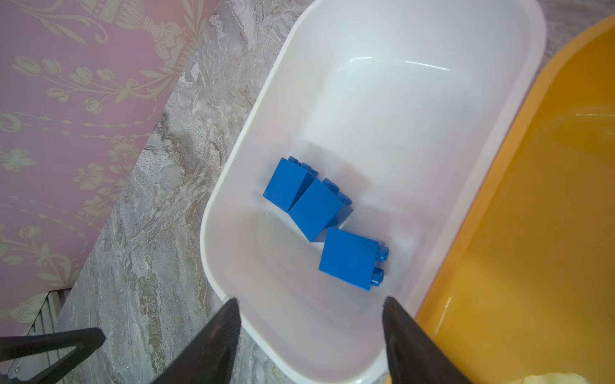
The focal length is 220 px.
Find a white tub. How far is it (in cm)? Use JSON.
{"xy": [383, 100], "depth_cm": 19.7}
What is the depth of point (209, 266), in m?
0.170
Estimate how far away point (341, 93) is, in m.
0.218
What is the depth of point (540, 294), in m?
0.129
